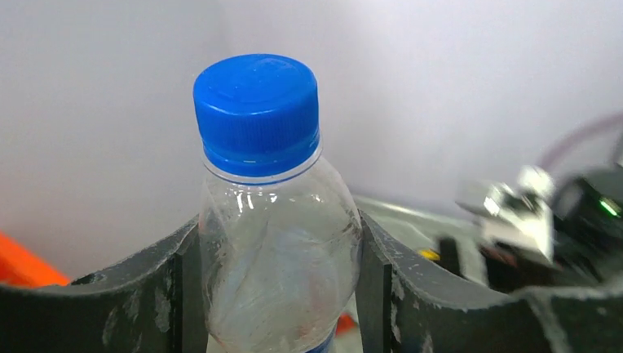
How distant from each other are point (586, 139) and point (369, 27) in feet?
1.438

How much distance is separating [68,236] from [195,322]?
665 mm

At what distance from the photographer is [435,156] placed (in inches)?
30.92

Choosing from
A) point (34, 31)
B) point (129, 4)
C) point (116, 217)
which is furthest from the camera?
point (116, 217)

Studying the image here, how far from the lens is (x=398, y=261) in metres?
0.089

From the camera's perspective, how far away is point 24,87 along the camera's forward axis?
20.42 inches

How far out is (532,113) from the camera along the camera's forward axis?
63.8cm

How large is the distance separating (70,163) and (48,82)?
0.449 ft

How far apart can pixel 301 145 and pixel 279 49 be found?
0.774m

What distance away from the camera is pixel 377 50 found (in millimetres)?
704

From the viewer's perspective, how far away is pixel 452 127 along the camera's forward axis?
2.384 ft

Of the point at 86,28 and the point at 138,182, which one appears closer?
the point at 86,28

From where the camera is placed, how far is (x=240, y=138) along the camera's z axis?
86mm

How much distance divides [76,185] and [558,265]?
708 millimetres

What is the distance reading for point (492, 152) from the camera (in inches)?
28.23

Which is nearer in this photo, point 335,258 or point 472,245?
point 335,258

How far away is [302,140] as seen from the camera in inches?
3.76

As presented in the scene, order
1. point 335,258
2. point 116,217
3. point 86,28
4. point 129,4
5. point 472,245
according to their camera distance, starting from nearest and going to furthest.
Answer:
point 335,258, point 86,28, point 129,4, point 116,217, point 472,245

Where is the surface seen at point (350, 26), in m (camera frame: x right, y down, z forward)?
(0.077, -0.300, 0.702)

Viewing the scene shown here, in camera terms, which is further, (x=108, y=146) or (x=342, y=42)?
(x=342, y=42)

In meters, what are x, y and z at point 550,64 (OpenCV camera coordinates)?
(0.395, -0.184, 0.581)

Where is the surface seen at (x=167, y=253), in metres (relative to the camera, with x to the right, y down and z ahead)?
(-0.038, 0.020, 0.092)

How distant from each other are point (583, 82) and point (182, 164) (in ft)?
2.614
